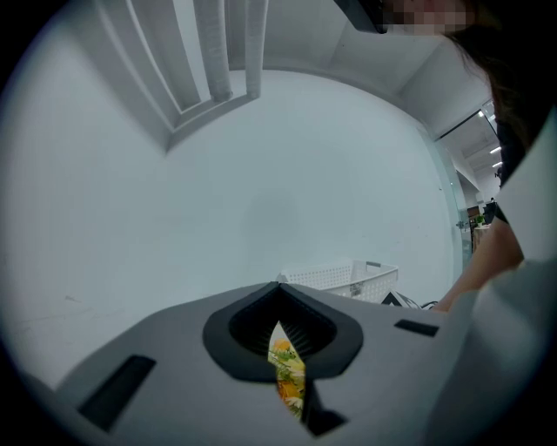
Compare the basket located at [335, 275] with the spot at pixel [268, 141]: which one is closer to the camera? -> The basket located at [335, 275], I think.
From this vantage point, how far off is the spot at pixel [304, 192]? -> 58.0cm or so.
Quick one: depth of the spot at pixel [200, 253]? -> The spot at pixel [200, 253] sits about 49.7cm away.
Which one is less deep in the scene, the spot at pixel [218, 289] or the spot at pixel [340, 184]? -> The spot at pixel [218, 289] is nearer.
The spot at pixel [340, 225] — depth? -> Its depth is about 57.0cm.
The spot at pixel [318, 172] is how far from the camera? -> Somewhere near 60.6cm.
